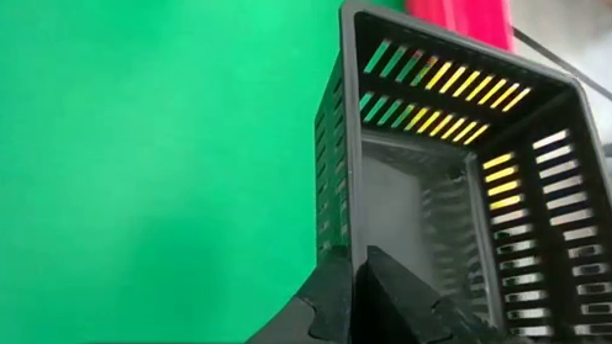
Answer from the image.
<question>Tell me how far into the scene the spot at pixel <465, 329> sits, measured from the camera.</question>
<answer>6.0 cm</answer>
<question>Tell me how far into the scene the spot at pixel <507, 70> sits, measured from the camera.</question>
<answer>15.3 cm</answer>
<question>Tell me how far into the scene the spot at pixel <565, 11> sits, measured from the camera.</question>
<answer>252.4 cm</answer>
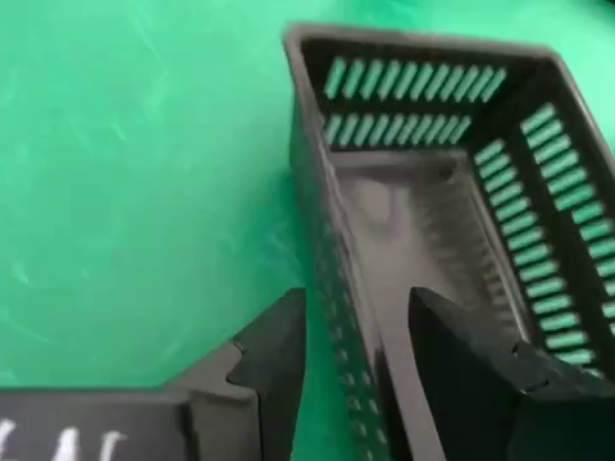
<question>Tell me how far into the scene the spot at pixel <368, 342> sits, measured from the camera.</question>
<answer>9.3 cm</answer>
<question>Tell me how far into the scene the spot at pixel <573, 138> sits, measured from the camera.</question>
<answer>14.6 cm</answer>
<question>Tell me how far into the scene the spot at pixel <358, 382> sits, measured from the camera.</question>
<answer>11.6 cm</answer>
